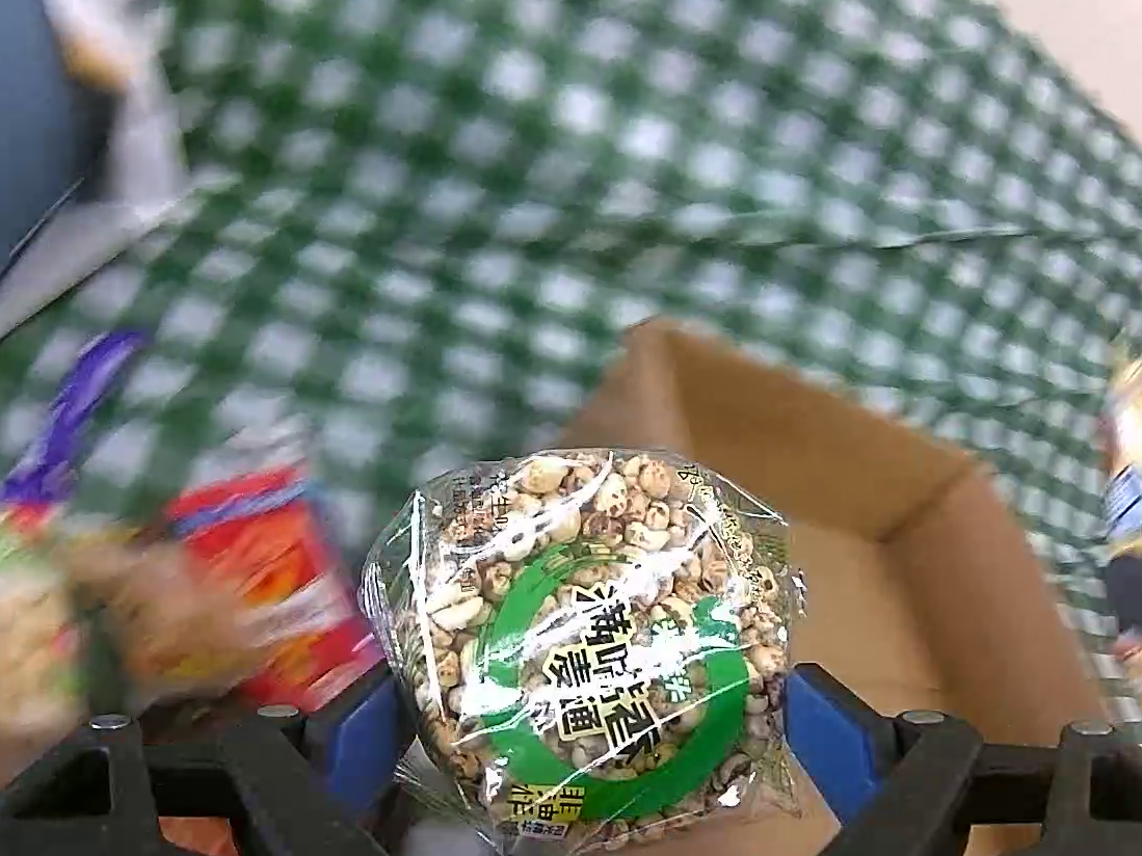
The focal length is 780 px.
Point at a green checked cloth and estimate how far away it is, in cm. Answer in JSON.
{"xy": [573, 107], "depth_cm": 53.0}
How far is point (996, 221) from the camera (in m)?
0.669
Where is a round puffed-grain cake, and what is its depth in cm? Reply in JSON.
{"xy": [583, 627], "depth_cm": 13.1}
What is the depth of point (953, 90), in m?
0.599
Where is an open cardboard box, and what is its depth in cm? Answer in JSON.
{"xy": [917, 544], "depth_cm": 55.2}
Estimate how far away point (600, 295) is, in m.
0.628
